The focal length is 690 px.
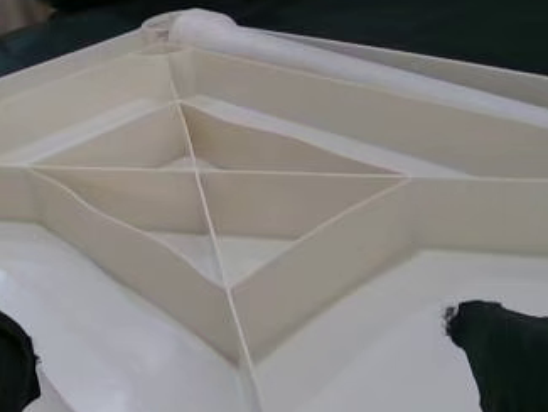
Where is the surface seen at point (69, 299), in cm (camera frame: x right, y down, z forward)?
(-8.4, 3.8, 27.4)

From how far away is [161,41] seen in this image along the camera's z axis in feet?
1.698

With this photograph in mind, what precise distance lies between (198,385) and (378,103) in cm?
19.1

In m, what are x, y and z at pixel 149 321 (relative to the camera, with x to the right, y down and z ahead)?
(-0.048, 0.044, 0.256)

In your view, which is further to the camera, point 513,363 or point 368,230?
point 368,230

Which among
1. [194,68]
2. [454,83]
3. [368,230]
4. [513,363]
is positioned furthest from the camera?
[194,68]

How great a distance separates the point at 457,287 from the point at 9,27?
95.4 centimetres

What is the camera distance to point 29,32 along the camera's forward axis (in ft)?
2.422

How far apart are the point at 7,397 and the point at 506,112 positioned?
0.269 meters

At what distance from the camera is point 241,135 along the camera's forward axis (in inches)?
15.09

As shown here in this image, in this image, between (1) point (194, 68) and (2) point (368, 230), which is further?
(1) point (194, 68)

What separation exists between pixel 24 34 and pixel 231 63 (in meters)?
0.379

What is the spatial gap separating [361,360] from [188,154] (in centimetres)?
20.5

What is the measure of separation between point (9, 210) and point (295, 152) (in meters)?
0.151

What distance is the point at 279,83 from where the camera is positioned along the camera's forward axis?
0.421 metres

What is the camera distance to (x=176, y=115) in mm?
402

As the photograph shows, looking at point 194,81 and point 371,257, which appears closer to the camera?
point 371,257

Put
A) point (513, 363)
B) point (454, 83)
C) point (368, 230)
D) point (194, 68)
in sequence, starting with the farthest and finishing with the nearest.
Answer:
point (194, 68) > point (454, 83) > point (368, 230) > point (513, 363)

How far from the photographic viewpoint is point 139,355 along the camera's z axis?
240mm

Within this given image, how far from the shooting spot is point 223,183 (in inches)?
12.35

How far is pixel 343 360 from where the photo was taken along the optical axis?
0.232 m

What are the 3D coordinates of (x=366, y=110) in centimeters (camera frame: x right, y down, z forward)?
(4.7, -4.8, 36.8)

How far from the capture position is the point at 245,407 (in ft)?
0.708
